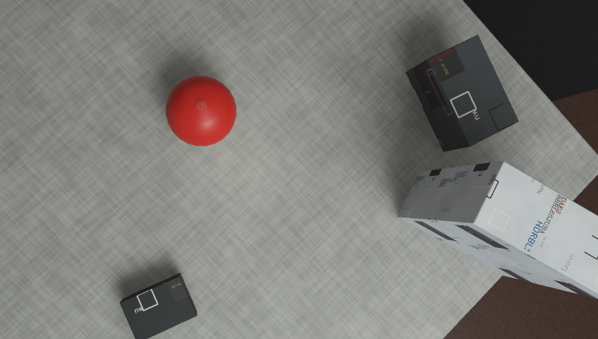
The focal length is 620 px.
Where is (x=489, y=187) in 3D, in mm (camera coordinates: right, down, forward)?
(174, 16, 567)

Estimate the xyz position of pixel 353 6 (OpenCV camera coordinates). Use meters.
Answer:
(0.069, -0.204, 0.777)

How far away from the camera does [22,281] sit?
69.8 centimetres

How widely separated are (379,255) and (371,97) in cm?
19.7

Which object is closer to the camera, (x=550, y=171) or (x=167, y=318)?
(x=167, y=318)

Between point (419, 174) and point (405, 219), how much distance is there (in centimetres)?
6.1

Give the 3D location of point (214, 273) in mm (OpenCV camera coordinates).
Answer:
(-101, 123, 733)

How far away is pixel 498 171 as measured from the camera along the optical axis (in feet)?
1.855

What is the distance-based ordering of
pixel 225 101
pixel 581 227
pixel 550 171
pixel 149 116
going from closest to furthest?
pixel 581 227
pixel 225 101
pixel 149 116
pixel 550 171

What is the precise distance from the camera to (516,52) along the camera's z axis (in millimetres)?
1242

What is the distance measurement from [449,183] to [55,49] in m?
0.473

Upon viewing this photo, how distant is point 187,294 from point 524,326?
4.095 ft

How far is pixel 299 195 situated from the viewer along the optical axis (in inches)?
29.68

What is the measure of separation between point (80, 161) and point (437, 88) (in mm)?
423

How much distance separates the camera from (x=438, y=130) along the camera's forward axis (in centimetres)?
76.8

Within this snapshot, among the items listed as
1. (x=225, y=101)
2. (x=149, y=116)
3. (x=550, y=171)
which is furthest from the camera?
(x=550, y=171)

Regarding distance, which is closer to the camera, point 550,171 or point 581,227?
point 581,227

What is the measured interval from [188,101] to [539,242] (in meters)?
0.381

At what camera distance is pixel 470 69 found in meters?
0.713

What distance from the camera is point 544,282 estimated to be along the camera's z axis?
0.672 meters

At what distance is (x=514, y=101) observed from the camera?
806 mm

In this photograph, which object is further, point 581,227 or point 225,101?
point 225,101

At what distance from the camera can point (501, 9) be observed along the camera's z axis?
1.177 meters
